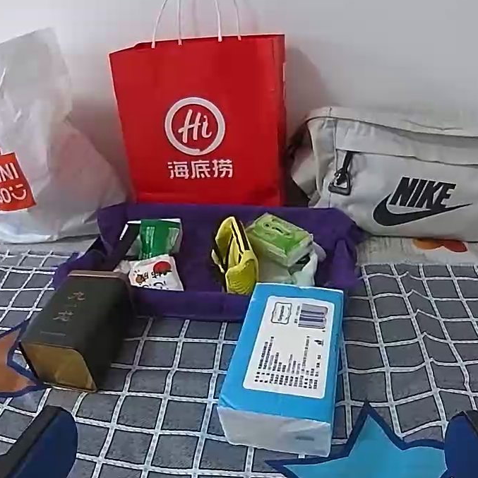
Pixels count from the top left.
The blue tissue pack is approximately 9.0 cm in width.
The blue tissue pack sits 34.5 cm from the camera.
